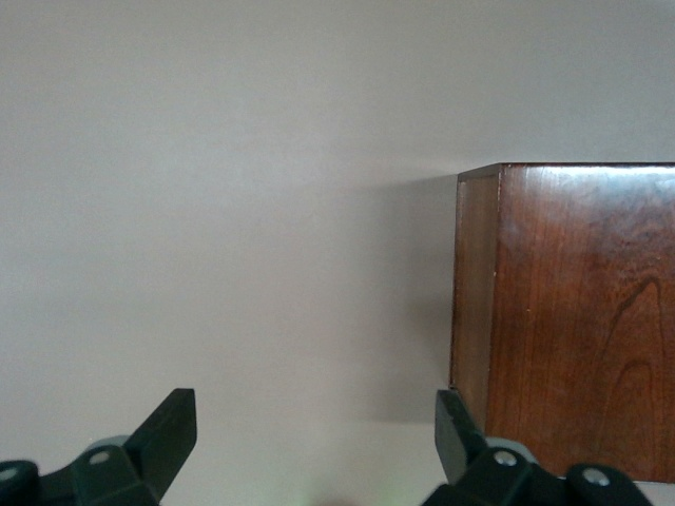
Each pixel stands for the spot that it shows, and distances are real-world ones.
Q1. Distance between pixel (x=507, y=463) and pixel (x=583, y=136) please
Tell me briefly.
A1. The distance is about 63 centimeters.

Q2. Does pixel (x=377, y=64) sit beyond the 140 centimeters mark from the camera?
A2. No

Q3. Taking 30 centimeters as the threshold, is pixel (x=435, y=106) beyond it from the camera?
A3. Yes

Q4. Which of pixel (x=368, y=192) and pixel (x=507, y=463) is at the greater distance from the camera? Tell me briefly.
A4. Pixel (x=368, y=192).

Q5. Is pixel (x=32, y=47) at less than 29 centimeters from the camera?
A5. No

